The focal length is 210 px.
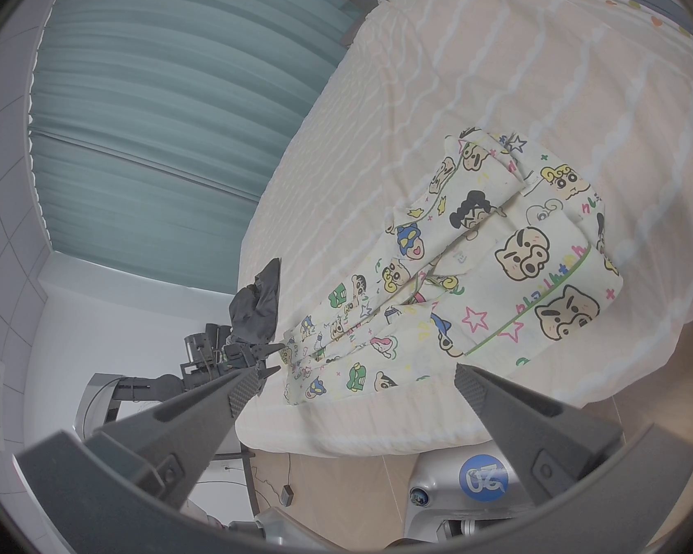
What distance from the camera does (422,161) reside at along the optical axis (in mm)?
291

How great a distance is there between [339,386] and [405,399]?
130 mm

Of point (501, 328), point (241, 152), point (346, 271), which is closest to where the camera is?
point (501, 328)

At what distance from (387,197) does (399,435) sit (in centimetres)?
36.0

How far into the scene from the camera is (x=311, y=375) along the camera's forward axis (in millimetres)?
413

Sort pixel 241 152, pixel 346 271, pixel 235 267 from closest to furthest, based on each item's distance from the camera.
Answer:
pixel 346 271 < pixel 241 152 < pixel 235 267

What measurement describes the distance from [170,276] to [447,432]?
303.3 centimetres

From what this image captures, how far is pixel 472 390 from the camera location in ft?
0.263

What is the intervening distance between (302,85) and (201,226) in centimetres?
155.6

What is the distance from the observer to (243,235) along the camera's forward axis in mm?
2049

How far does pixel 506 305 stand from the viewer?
0.159 metres

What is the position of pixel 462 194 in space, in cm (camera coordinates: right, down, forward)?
(12.1, -8.5, 19.4)

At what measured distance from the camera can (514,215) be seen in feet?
0.586

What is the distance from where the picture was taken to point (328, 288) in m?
0.439

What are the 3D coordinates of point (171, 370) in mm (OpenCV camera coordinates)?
(-1968, 1084, 1886)

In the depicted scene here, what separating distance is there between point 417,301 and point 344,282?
15.9cm

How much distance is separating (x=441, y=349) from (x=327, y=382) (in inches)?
9.37

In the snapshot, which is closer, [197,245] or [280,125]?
[280,125]

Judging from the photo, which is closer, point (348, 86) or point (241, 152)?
point (348, 86)

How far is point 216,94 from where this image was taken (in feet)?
3.229

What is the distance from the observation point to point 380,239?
317 mm

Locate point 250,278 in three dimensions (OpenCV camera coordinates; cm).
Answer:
(-51.2, 1.1, 108.3)
